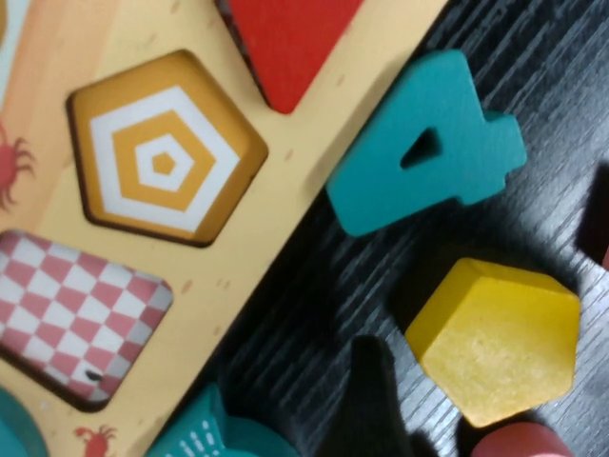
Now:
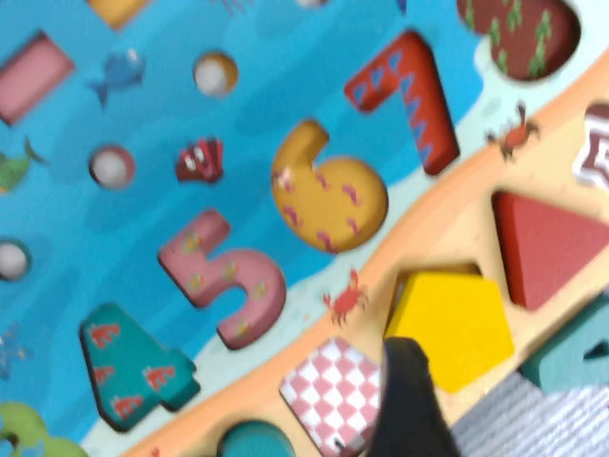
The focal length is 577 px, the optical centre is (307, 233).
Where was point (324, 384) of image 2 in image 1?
[37, 302]
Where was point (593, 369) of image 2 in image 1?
[422, 177]
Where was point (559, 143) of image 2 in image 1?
out of view
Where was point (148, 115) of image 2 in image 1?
out of view
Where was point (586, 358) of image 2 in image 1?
[405, 163]
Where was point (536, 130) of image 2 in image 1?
out of view
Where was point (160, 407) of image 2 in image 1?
out of view
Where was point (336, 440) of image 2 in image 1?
[87, 371]
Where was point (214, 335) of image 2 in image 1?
out of view
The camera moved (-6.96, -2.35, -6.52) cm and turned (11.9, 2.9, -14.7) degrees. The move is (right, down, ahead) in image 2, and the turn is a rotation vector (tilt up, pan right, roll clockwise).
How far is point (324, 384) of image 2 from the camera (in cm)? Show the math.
Same point in image 1: (37, 302)
Lens distortion: small
Corrected for the turn = (37, 302) rotated by (-11.9, -2.9, 14.7) degrees = (-35, 350)
Parallax in x = -35 - 324 = -359 px
Pixels from centre = -35 - 307 = -342 px
Depth = (focal length × move right - pixels from centre × move ahead) / parallax = (577 × (-6.96) - (-342) × (-6.52)) / (-359) = (-4015.92 - 2229.84) / (-359) = -6245.76 / (-359) = 17.4 cm
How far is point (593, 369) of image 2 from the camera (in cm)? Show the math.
Same point in image 1: (422, 177)
Lens distortion: small
Corrected for the turn = (422, 177) rotated by (-11.9, -2.9, 14.7) degrees = (388, 323)
Parallax in x = 388 - 593 = -205 px
Pixels from centre = 388 - 307 = 81 px
Depth = (focal length × move right - pixels from centre × move ahead) / parallax = (577 × (-6.96) - 81 × (-6.52)) / (-205) = (-4015.92 - (-528.12)) / (-205) = -3487.8 / (-205) = 17.0 cm
